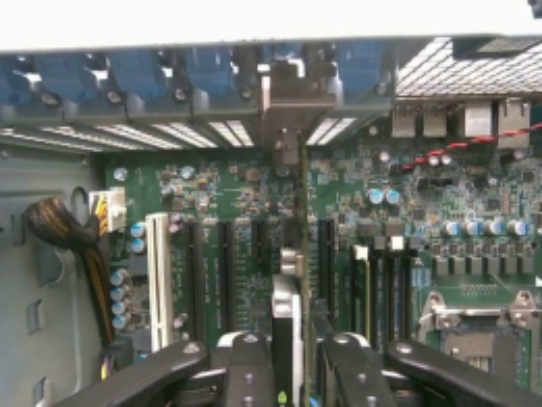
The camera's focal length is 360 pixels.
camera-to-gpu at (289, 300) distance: 14.2 centimeters
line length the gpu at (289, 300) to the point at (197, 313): 10.1 centimeters
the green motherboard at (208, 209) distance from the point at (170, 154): 4.1 centimeters
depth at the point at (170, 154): 21.8 centimeters
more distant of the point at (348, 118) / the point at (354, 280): the point at (354, 280)
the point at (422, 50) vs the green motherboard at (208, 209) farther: the green motherboard at (208, 209)
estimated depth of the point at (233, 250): 21.9 centimeters
